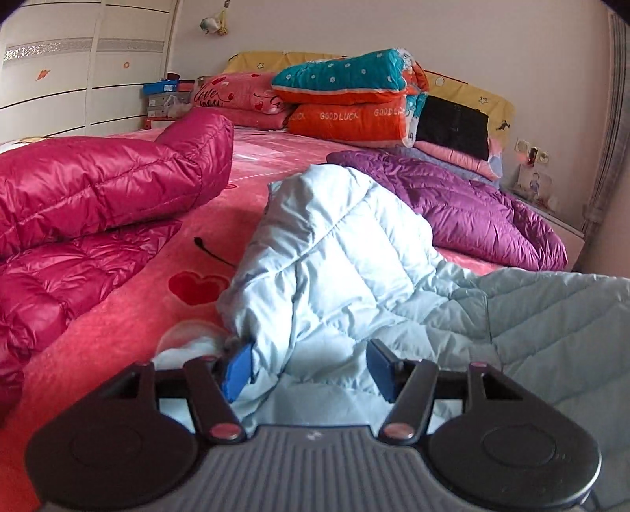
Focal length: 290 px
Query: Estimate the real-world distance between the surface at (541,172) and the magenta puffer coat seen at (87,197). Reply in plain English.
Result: Roughly 197.4 cm in a straight line.
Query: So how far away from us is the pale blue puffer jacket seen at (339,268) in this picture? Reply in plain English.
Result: Approximately 18.6 cm.
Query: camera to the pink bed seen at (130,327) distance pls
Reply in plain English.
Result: Looks like 17.8 cm.
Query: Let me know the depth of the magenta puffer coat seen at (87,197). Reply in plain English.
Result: Looks like 15.9 cm.
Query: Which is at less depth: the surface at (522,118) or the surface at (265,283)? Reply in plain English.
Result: The surface at (265,283).
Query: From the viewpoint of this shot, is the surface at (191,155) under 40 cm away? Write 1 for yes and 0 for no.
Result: 1
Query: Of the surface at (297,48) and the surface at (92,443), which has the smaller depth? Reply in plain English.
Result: The nearer one is the surface at (92,443).
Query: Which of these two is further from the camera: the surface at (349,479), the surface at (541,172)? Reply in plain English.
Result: Looks like the surface at (541,172).
